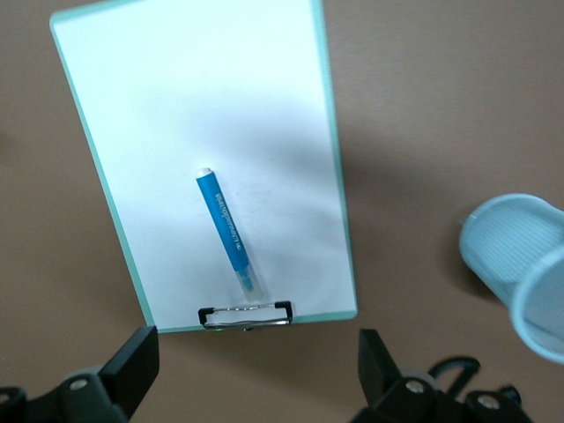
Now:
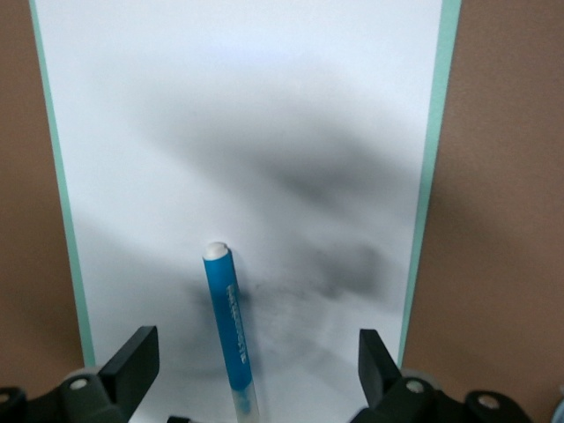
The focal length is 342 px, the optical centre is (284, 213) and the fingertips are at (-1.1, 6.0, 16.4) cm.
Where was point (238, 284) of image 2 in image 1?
[223, 194]
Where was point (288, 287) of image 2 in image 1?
[257, 189]
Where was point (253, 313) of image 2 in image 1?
[239, 214]
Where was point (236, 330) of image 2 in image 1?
[229, 226]
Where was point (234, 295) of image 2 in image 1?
[222, 201]
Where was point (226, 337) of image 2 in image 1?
[223, 233]
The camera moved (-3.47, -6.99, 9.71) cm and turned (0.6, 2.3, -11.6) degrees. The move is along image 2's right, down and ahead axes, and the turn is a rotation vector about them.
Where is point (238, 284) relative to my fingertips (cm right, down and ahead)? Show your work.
Same point in image 1: (223, 194)
Lens distortion: small
Without the rotation = (223, 194) rotated by (-0.6, -2.3, 11.6) degrees = (214, 184)
Shift in y = 184 - 284 = -100 px
Pixels from centre = 184 - 213 = -29 px
Depth = (focal length * move down - pixels from centre * move ahead) / shift = (342 * (-6.99) - (-29) * 9.71) / (-100) = (-2390.58 - (-281.59)) / (-100) = -2108.99 / (-100) = 21.1 cm
Right of the camera = (x - centre x) * depth / focal length = (238 - 284) * 21.1 / 342 = -2.8 cm
Down from the camera = (y - centre y) * depth / focal length = (284 - 213) * 21.1 / 342 = 4.4 cm
From the fingertips = (right, down, depth) - fingertips = (-2.8, 4.4, 21.1) - (-1.1, 6.0, 16.4) = (-1.7, -1.6, 4.7) cm
Between the fingers? no
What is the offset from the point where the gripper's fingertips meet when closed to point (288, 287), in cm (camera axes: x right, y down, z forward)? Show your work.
Same point in image 1: (257, 189)
Lens distortion: small
Without the rotation = (257, 189) rotated by (-0.6, -2.3, 11.6) degrees = (248, 186)
Shift in y = 186 - 287 = -101 px
Pixels from centre = 186 - 213 = -27 px
Depth = (focal length * move down - pixels from centre * move ahead) / shift = (342 * (-6.99) - (-27) * 9.71) / (-101) = (-2390.58 - (-262.17)) / (-101) = -2128.41 / (-101) = 21.1 cm
Right of the camera = (x - centre x) * depth / focal length = (288 - 284) * 21.1 / 342 = 0.2 cm
Down from the camera = (y - centre y) * depth / focal length = (287 - 213) * 21.1 / 342 = 4.6 cm
From the fingertips = (right, down, depth) - fingertips = (0.2, 4.6, 21.1) - (-1.1, 6.0, 16.4) = (1.3, -1.4, 4.7) cm
Between the fingers? no
